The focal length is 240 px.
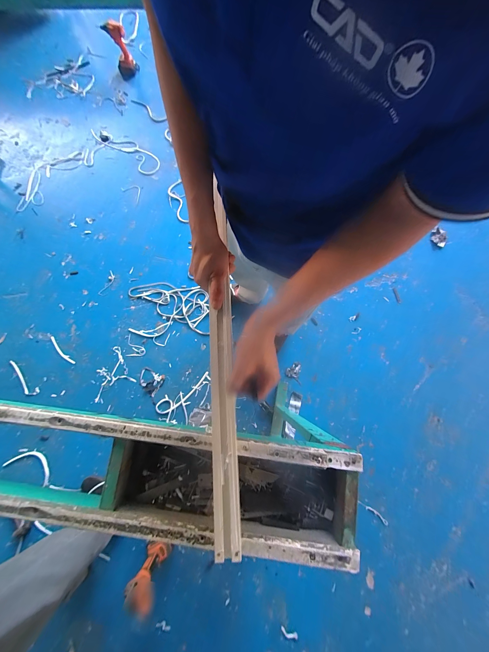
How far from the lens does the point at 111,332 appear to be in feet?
4.393

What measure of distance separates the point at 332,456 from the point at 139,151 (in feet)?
6.376

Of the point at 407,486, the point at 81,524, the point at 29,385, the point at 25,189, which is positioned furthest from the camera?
the point at 25,189

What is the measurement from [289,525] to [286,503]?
0.113 feet

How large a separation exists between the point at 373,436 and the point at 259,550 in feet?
3.403

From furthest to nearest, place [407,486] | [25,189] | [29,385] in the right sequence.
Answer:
[25,189] > [29,385] > [407,486]

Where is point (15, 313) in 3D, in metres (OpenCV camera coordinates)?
(-1.278, -0.068, 1.365)

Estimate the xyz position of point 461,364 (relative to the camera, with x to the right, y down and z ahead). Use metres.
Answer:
(1.148, 0.203, 1.297)

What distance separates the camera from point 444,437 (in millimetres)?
1199

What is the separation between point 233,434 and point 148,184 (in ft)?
5.380

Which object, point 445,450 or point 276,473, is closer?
point 276,473

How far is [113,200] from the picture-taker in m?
1.490

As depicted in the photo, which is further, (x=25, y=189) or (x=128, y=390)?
(x=25, y=189)

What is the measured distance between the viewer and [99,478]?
1.161m

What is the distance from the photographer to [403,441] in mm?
1204

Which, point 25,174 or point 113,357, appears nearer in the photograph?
point 113,357

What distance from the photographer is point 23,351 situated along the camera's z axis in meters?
1.318

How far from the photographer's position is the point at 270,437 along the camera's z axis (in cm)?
116.8

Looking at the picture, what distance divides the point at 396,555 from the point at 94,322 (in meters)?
1.867

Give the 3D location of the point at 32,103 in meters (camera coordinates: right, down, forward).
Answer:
(-1.411, -1.480, 1.630)

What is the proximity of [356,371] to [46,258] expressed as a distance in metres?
1.847

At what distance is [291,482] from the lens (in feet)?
1.437

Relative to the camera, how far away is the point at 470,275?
139.7cm
